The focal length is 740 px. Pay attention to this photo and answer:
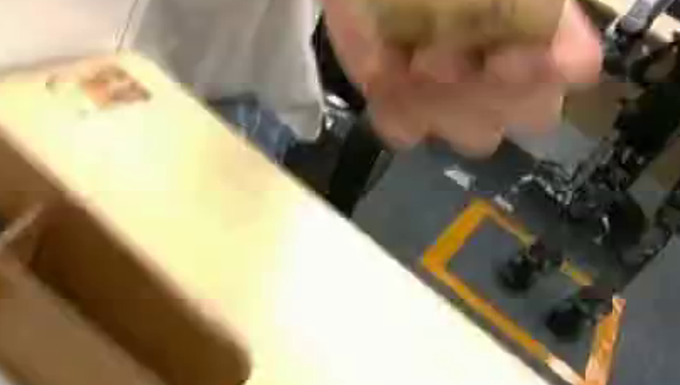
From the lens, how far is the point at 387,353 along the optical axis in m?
0.50

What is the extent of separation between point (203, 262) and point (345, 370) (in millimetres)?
111

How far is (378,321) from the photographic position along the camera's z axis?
1.719ft

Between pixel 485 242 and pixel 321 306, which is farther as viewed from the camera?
pixel 485 242

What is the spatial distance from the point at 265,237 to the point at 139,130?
0.426ft

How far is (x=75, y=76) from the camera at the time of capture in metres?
0.56

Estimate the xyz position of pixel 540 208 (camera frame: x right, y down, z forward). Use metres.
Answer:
(0.743, 0.055, 2.917)

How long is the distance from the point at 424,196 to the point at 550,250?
452mm

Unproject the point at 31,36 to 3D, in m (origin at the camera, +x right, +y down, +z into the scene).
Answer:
(-0.229, -0.116, 0.513)

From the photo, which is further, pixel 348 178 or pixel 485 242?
pixel 485 242

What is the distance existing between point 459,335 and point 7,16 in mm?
396

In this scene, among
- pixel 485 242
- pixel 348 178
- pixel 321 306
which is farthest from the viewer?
pixel 485 242

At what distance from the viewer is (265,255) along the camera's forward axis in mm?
512

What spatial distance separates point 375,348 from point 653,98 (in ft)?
5.90

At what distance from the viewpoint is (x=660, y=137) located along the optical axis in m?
2.10

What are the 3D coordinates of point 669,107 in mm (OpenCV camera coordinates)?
(846, -227, 2035)

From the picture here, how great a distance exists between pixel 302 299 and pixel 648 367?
2.11 metres

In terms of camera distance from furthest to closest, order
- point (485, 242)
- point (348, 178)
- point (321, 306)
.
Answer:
point (485, 242), point (348, 178), point (321, 306)

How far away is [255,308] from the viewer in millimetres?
465

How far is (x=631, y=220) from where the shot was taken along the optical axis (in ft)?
8.16

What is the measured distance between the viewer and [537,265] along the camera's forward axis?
234.1 cm

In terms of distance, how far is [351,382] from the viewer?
462 mm
